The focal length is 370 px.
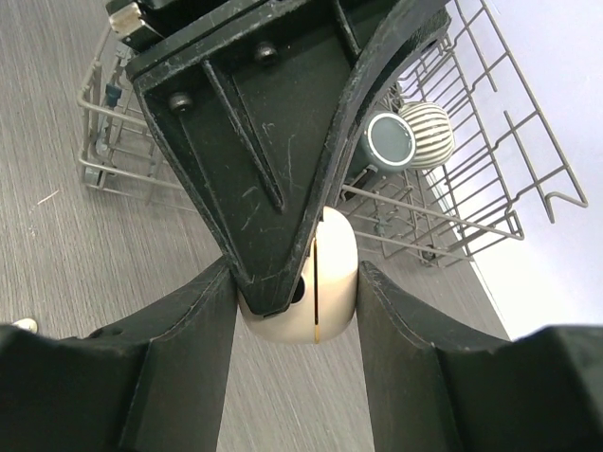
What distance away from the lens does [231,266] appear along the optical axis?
123mm

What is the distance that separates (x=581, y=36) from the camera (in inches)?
20.58

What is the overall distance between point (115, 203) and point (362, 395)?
35.8 cm

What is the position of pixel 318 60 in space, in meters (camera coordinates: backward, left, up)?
(-0.107, -0.005, 0.048)

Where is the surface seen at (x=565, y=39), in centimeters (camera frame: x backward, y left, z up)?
(-53.8, -38.8, 27.4)

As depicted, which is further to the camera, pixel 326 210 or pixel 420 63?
pixel 420 63

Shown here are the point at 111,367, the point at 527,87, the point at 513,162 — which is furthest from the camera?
the point at 513,162

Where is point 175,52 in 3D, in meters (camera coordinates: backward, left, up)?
(-0.101, 0.034, 0.048)

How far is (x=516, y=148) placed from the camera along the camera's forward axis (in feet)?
2.011

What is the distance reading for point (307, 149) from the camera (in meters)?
0.112

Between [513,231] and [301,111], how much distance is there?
0.449 meters

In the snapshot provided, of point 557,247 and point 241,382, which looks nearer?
point 241,382

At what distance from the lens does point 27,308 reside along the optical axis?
0.323 m

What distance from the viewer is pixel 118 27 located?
98mm

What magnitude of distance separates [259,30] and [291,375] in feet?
1.247

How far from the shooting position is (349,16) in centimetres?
10.1

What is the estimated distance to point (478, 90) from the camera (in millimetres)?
620

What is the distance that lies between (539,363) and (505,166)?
68.7 cm

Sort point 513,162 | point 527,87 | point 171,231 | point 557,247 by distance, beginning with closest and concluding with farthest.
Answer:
point 171,231
point 527,87
point 557,247
point 513,162

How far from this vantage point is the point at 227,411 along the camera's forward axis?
1.188 ft

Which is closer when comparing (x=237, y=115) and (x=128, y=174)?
(x=237, y=115)

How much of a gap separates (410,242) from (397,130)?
0.644 feet

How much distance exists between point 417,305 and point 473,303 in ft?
1.924
